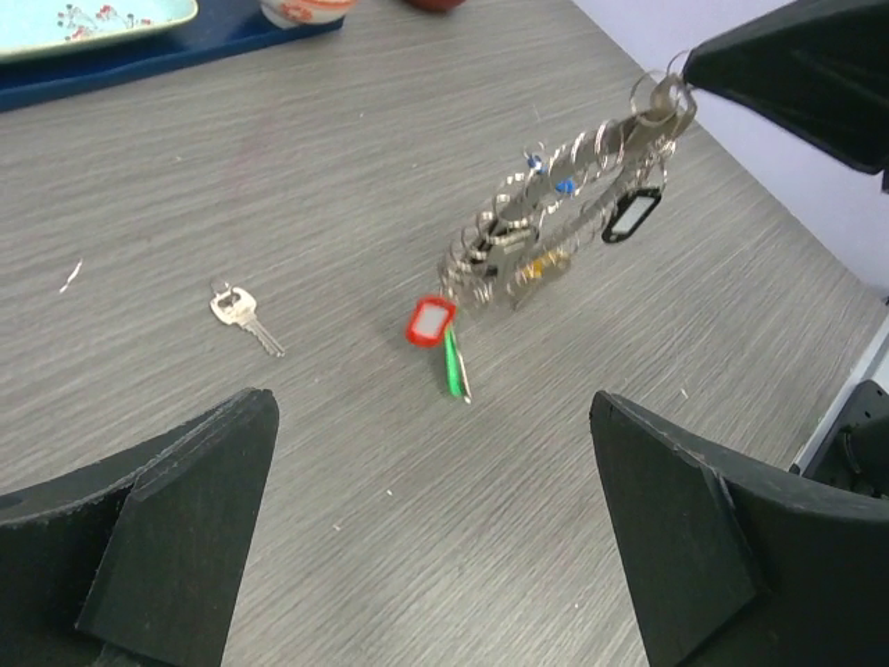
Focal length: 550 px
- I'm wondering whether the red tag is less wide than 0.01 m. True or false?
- False
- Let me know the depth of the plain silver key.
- 0.323 m
